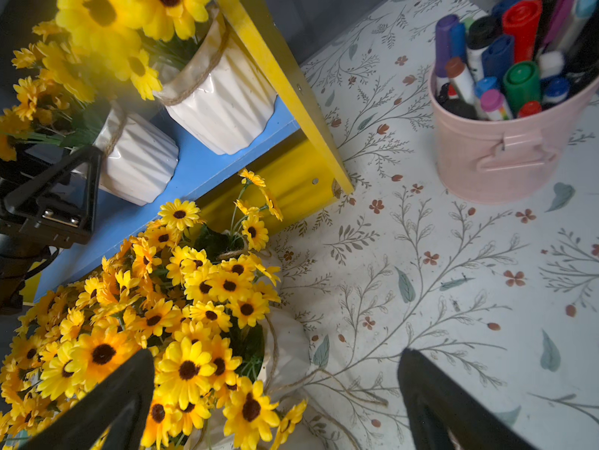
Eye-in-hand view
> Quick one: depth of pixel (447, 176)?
About 261 mm.
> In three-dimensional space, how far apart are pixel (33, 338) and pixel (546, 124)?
About 535 mm.
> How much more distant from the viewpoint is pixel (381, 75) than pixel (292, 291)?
About 53 mm.
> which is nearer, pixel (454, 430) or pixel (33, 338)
Pixel (454, 430).
